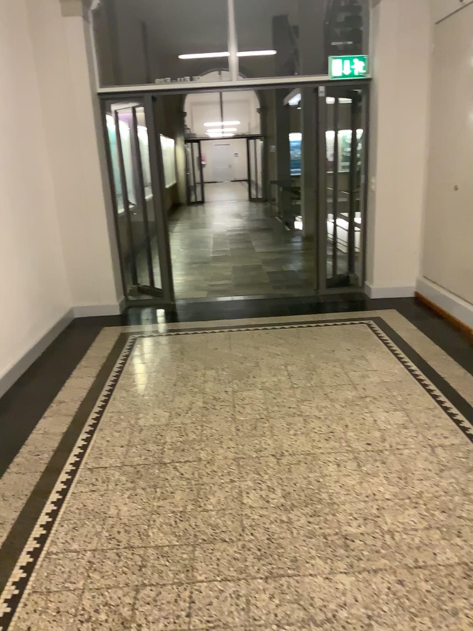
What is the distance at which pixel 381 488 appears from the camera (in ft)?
7.84

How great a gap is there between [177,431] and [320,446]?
32.0 inches

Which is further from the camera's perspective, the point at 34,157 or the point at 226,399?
the point at 34,157

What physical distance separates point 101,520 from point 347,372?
201 centimetres

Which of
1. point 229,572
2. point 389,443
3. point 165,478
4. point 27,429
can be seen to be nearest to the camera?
point 229,572

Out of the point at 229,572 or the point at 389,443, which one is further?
the point at 389,443

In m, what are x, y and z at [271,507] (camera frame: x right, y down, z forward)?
(0.16, 0.87, 2.30)

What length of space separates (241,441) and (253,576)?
0.97 metres

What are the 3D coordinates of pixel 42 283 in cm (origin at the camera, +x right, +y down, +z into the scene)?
(-169, -22, 456)

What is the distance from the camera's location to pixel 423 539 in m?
2.07

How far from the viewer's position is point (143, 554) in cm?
206

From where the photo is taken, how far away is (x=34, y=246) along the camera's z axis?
175 inches

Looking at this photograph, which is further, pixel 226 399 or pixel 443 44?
pixel 443 44

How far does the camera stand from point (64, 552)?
6.92 feet

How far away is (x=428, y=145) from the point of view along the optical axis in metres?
4.94

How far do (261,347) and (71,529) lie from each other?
2.28 meters

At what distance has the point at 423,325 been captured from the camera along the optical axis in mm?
4539

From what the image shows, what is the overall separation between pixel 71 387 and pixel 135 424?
786mm

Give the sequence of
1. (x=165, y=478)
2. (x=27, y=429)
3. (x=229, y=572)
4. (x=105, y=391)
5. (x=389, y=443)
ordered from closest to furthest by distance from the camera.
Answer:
(x=229, y=572), (x=165, y=478), (x=389, y=443), (x=27, y=429), (x=105, y=391)

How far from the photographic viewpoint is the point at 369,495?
2348 mm

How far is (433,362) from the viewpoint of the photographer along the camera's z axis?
376 cm

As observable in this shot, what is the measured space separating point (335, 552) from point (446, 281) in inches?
128

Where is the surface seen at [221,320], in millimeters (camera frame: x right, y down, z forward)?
(-129, 111, 4918)
